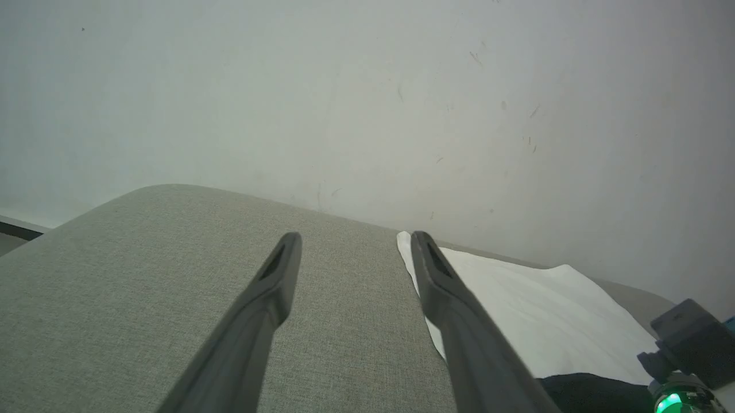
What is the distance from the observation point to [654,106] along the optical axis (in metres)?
0.53

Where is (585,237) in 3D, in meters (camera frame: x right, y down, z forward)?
(0.519, 0.092, 0.654)

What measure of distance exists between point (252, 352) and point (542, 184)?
26.98 inches

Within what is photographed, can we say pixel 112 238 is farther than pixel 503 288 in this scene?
No

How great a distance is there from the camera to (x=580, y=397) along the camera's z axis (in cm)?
23.5

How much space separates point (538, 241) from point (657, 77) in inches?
15.58

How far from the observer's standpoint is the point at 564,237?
0.66 m

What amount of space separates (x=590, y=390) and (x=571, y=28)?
56.7 cm

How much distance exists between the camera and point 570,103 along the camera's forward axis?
0.54 metres

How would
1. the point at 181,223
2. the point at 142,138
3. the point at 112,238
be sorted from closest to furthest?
1. the point at 112,238
2. the point at 181,223
3. the point at 142,138

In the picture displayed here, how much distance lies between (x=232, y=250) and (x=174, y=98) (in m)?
0.43

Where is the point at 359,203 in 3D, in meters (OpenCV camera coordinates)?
(-0.012, 0.012, 0.653)

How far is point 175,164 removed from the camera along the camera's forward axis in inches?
25.35

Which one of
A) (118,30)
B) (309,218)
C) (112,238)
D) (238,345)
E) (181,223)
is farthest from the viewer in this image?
(118,30)

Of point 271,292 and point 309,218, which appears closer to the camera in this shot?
point 271,292

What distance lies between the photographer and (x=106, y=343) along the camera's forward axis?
0.22 m

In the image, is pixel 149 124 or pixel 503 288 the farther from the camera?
pixel 149 124

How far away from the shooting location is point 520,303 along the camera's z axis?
1.219 ft

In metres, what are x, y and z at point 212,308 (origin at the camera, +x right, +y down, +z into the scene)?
(-0.141, 0.103, 0.263)

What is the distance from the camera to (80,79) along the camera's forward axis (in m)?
0.58

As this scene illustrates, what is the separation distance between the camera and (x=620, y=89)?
527mm

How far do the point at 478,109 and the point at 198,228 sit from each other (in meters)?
0.53

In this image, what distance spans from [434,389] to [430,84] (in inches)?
19.56
